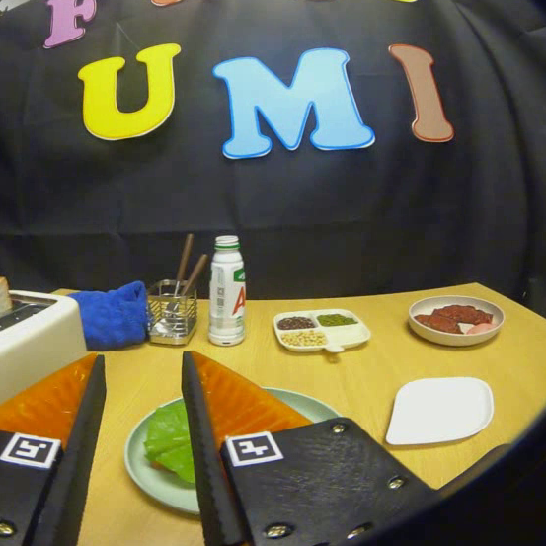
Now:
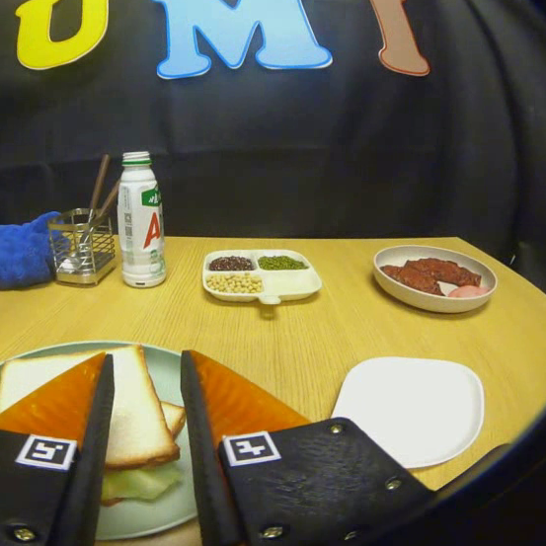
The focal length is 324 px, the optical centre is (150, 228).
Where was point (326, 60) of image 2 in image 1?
[369, 140]
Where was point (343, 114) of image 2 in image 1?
[382, 186]
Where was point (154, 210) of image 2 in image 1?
[242, 285]
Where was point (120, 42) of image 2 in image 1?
[185, 116]
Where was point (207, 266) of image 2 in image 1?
[277, 325]
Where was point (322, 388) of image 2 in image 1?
[378, 411]
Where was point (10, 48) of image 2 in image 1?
[75, 113]
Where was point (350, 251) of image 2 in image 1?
[389, 305]
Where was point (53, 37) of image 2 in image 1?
[121, 106]
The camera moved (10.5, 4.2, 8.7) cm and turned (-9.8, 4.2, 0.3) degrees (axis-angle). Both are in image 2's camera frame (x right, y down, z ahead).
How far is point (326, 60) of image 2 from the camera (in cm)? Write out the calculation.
Same point in image 1: (369, 140)
Lens distortion: too large to triangulate
Estimated depth ≈ 48.7 cm
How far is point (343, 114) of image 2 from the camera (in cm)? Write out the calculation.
Same point in image 1: (382, 186)
Lens distortion: too large to triangulate
Estimated depth ≈ 51.8 cm
